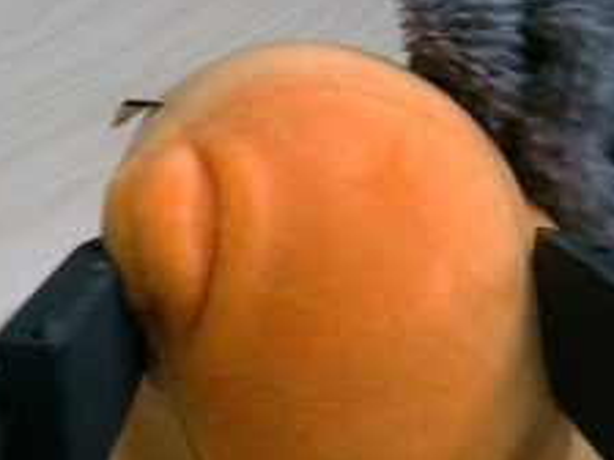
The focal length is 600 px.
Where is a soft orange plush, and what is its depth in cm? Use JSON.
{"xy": [346, 428], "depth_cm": 7.8}
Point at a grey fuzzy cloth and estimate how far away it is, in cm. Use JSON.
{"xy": [516, 31], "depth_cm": 11.6}
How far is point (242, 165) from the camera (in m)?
0.082
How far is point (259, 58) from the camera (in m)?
0.093
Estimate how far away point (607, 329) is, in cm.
7.6
